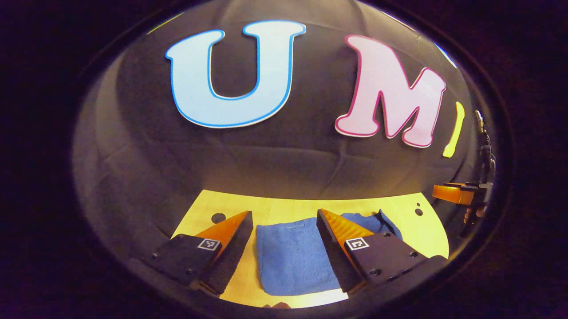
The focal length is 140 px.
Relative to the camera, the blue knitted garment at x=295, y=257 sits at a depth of 34.1 cm.
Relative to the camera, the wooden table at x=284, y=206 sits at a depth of 49.4 cm.
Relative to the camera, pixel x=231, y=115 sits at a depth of 28.9 cm.
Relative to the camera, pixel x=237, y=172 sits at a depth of 42.2 cm.
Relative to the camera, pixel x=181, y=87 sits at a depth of 22.2 cm.
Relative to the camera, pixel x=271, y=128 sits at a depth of 31.9 cm.
